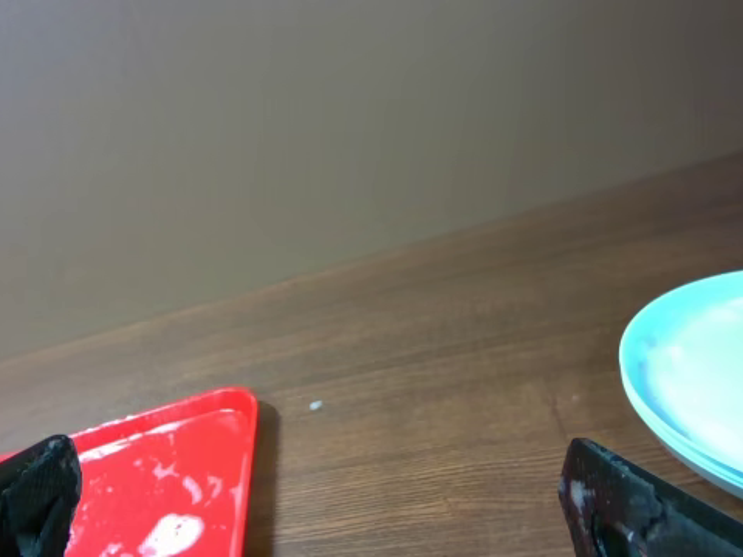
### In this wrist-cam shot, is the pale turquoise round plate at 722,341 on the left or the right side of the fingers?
right

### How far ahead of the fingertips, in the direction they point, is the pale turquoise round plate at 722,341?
around 208 mm

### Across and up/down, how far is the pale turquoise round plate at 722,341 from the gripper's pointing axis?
261 mm to the right / 102 mm down

